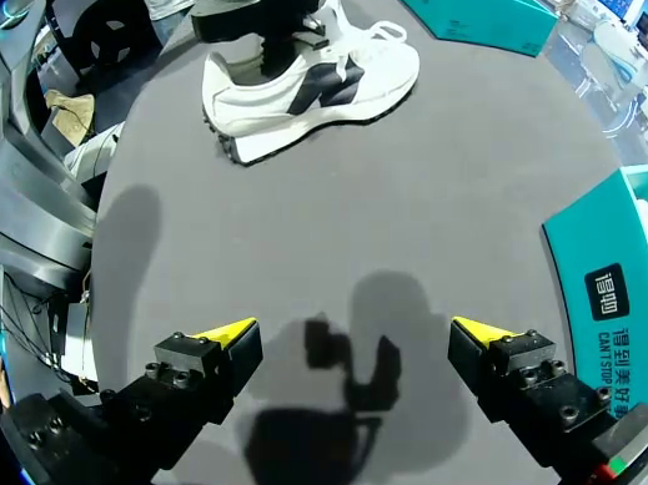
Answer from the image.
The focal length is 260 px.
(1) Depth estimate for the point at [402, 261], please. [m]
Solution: 0.249 m
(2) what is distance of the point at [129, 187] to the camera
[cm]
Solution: 30.4 cm
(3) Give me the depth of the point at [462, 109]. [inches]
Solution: 12.1 in
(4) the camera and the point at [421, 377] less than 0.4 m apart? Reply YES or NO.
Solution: YES
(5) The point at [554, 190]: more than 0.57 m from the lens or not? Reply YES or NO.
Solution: NO
